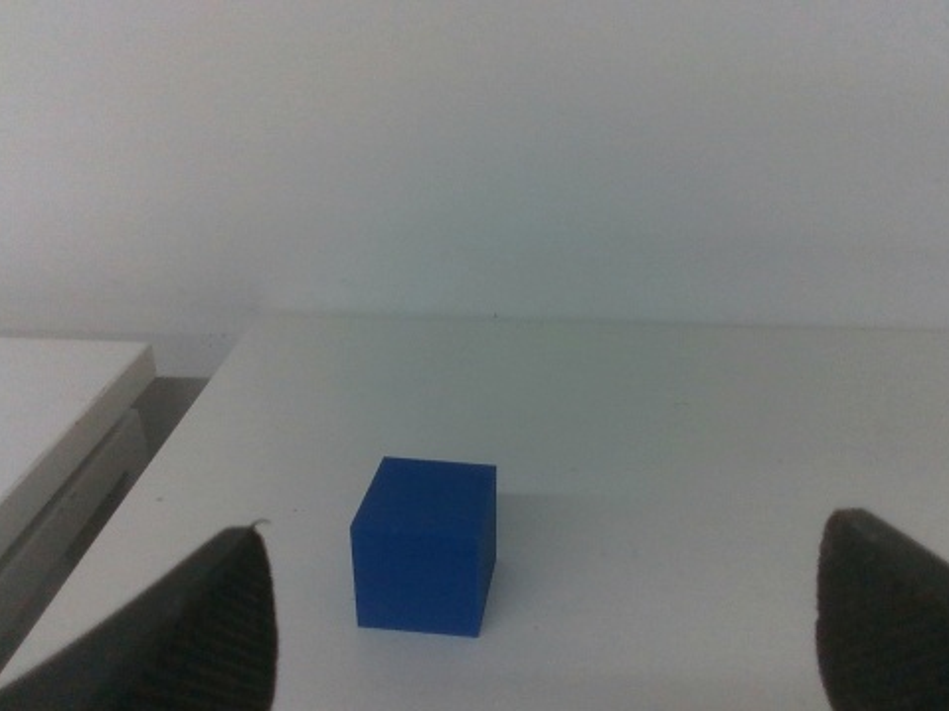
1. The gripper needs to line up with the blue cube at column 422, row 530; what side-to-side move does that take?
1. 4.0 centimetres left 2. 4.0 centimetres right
1
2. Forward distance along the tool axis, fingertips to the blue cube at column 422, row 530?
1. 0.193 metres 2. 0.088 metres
1
